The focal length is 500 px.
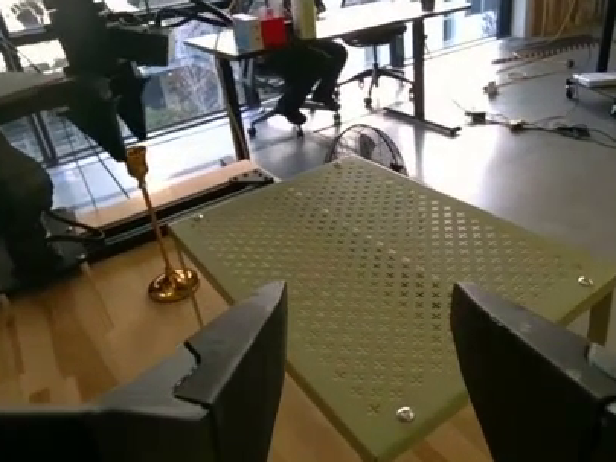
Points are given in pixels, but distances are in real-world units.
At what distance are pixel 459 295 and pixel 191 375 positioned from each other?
59 millimetres

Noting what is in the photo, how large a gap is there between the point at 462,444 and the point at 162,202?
24.81 inches

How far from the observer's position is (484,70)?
430.6 cm

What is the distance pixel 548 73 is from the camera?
4104mm

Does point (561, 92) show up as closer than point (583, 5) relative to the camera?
Yes

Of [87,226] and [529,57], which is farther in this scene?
[529,57]

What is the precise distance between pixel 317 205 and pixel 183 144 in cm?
329.4

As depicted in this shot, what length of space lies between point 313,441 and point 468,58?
489.0cm

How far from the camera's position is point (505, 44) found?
16.118 ft

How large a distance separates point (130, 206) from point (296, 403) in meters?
0.537

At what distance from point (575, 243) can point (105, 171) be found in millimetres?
2870

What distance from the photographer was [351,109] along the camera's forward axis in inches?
153.38

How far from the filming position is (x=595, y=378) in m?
0.063

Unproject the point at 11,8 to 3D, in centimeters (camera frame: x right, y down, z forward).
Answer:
(-182.7, -137.6, 306.1)

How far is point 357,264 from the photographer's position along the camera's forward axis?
39.4 cm

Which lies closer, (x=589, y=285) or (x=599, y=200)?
(x=589, y=285)

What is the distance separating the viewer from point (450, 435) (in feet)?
1.391

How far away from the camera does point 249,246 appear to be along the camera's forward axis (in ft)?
1.441

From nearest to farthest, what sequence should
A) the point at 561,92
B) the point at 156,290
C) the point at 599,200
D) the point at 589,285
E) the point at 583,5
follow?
the point at 589,285 → the point at 156,290 → the point at 599,200 → the point at 561,92 → the point at 583,5

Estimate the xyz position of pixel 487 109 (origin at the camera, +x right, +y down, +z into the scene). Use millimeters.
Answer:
(1318, -896, 3531)

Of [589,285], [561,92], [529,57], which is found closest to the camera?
[589,285]

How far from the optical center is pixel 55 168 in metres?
3.583

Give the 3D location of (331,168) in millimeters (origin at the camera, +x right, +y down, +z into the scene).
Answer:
(28, -71, 556)
